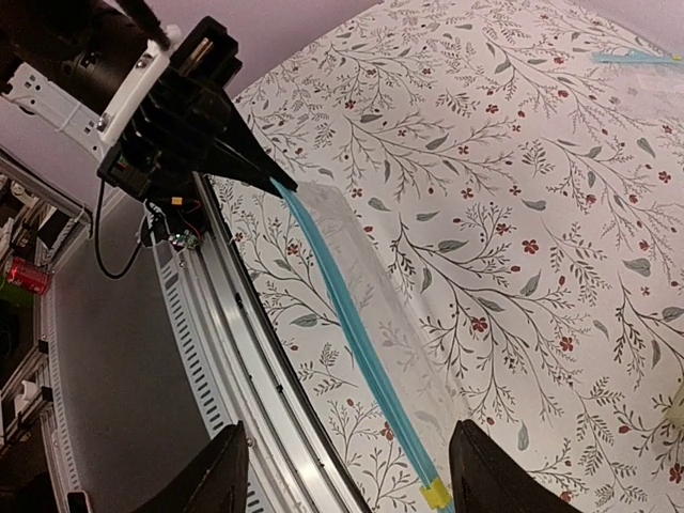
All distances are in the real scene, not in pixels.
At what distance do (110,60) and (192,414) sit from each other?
1.306 feet

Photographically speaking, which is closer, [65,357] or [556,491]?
[556,491]

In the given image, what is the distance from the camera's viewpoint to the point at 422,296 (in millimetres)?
360

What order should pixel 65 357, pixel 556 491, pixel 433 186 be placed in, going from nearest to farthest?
pixel 556 491 < pixel 433 186 < pixel 65 357

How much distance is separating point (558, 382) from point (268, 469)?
0.303 m

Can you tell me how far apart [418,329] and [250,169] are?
23.3cm

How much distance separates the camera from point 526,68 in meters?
0.427

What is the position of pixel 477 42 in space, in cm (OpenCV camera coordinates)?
(21.0, -33.3, 48.0)

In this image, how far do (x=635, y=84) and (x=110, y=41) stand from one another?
577 mm

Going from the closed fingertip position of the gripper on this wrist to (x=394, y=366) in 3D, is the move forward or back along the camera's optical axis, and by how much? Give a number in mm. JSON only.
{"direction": "forward", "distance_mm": 248}

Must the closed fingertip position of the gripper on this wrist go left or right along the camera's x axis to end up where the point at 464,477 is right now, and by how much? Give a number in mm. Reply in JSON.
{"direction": "right", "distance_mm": 30}

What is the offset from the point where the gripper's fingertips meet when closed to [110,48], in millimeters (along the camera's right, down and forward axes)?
(-120, -157, 46)

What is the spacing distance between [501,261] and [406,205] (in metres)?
0.125

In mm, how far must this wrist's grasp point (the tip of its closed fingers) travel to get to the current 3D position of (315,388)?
282

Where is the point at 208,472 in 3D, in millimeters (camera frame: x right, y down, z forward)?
(-29, 48, 66)

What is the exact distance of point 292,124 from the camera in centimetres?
54.0

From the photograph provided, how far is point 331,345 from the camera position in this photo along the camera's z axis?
37.4 cm

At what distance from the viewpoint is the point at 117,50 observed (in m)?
0.141

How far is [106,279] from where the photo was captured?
22.55 inches

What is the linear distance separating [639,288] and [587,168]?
0.483 feet

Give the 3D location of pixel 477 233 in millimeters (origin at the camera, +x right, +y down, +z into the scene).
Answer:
(140, -22, 364)

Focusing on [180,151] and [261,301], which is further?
[261,301]

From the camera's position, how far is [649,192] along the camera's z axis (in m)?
0.302

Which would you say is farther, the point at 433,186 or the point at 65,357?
the point at 65,357

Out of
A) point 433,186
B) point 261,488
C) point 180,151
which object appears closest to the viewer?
point 180,151

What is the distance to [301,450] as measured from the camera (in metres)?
0.336

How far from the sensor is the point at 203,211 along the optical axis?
20.76 inches
